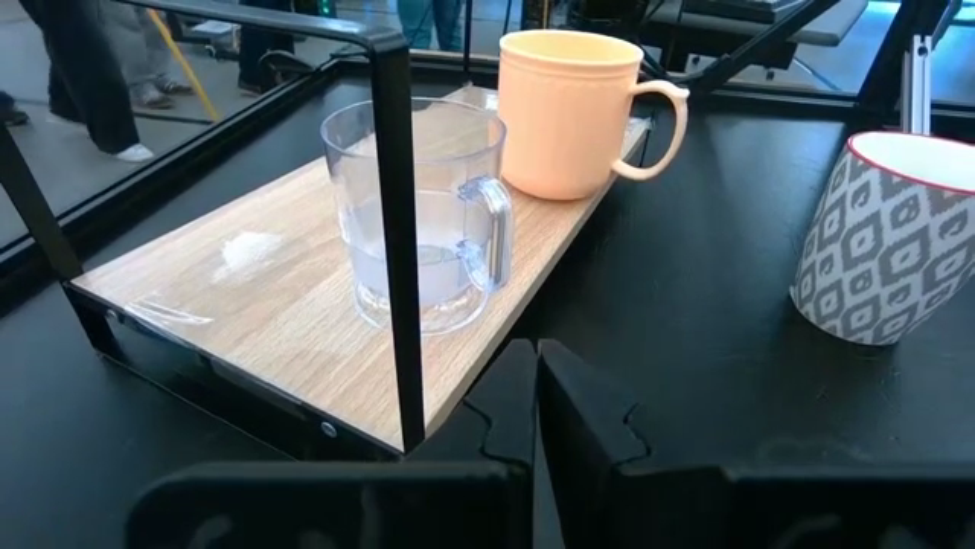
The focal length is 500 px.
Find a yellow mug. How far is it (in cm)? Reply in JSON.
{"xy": [570, 70], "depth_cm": 26.4}
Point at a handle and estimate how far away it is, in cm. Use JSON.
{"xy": [658, 86], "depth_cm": 27.9}
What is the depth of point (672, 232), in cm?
38.8
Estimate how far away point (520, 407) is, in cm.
7.2
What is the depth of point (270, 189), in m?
0.322
